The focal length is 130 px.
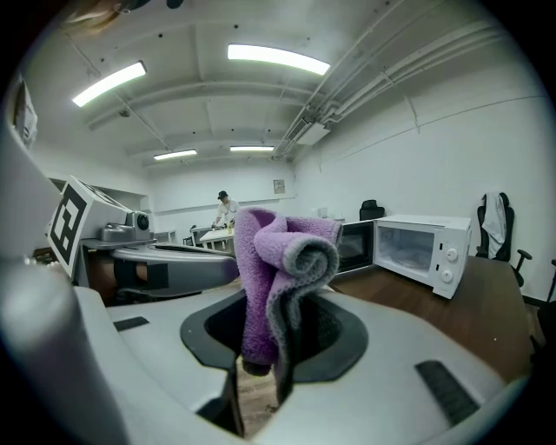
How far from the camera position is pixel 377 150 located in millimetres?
1869

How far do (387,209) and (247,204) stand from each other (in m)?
4.172

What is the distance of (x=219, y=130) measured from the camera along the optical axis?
3048 millimetres

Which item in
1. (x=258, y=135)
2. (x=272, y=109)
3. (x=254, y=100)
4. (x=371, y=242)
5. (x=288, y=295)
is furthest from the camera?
(x=258, y=135)

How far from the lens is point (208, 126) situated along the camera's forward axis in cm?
278.3

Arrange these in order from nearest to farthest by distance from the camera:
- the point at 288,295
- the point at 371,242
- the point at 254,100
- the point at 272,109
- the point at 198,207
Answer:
the point at 288,295, the point at 371,242, the point at 254,100, the point at 272,109, the point at 198,207

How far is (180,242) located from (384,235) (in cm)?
549.2

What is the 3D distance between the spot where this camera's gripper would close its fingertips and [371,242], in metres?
0.688

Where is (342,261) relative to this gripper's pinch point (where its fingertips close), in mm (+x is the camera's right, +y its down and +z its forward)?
(326, 144, 492)

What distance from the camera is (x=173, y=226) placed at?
4.021 m

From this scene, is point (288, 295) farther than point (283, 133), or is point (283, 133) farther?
point (283, 133)

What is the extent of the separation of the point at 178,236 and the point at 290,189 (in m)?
4.634

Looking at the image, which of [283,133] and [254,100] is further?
[283,133]

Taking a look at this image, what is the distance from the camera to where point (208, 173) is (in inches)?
167.12

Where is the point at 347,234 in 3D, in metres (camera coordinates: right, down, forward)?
(0.330, 0.062, 0.586)

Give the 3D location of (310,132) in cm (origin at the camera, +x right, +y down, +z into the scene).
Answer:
(78.5, -215.8, 278.9)

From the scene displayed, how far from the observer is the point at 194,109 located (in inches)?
82.19

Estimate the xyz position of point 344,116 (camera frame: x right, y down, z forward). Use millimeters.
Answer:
(1262, -2010, 1951)

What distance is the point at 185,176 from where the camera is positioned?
4012mm

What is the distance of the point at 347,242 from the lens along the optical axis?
0.595 metres

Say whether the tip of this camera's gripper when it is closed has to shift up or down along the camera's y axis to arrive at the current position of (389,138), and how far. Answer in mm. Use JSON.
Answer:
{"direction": "up", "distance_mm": 1437}

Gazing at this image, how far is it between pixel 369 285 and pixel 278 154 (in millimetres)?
4937

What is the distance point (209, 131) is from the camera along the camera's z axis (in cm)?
300.5

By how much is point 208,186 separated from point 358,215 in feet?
15.354

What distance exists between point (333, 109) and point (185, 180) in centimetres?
488.5

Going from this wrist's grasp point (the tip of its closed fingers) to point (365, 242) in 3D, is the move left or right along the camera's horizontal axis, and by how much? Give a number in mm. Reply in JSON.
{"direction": "right", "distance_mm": 454}

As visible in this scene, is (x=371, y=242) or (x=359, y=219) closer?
(x=371, y=242)
